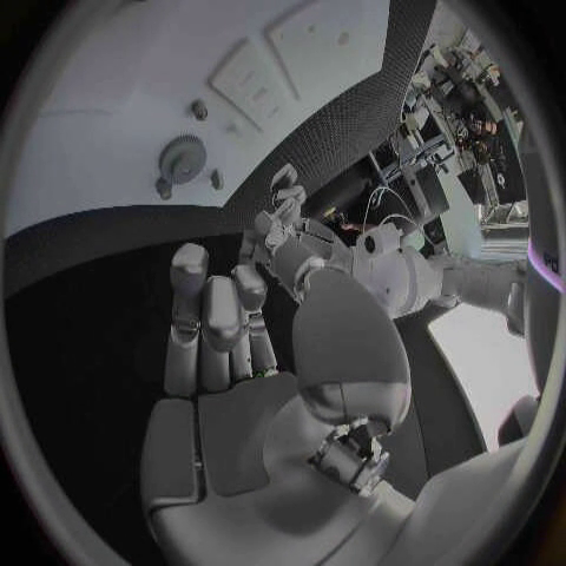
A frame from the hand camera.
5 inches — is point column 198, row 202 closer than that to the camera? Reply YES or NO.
NO

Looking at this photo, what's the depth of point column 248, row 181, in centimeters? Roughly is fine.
31

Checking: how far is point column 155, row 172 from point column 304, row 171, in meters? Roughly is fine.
0.38

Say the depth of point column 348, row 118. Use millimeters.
255

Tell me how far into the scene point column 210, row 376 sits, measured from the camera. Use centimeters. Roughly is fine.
8

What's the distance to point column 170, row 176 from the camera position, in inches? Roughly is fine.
6

